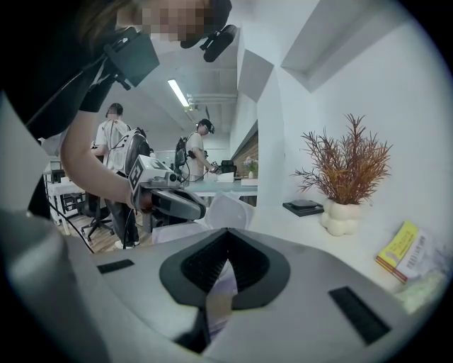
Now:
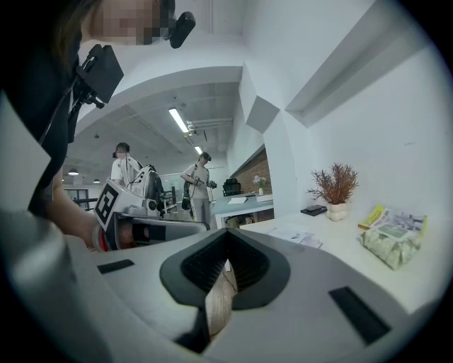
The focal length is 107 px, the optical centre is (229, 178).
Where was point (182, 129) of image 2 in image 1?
[183, 102]
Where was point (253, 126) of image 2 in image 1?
[248, 94]
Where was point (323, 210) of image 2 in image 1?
[317, 211]
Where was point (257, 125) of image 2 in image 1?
[251, 92]
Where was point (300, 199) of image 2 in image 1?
[285, 187]
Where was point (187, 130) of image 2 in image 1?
[188, 104]
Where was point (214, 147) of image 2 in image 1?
[218, 126]
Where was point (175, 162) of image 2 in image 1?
[175, 137]
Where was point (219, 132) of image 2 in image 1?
[222, 110]
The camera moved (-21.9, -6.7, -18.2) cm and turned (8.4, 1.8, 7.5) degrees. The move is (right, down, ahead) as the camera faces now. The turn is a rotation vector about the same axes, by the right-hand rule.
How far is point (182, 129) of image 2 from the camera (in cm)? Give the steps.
In image 1: (183, 102)
Lens distortion: too large to triangulate
Depth by eye ≈ 308.3 cm
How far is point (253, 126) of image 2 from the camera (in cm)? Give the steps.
In image 1: (248, 94)
Lens distortion: too large to triangulate
Depth by eye ≈ 102.9 cm
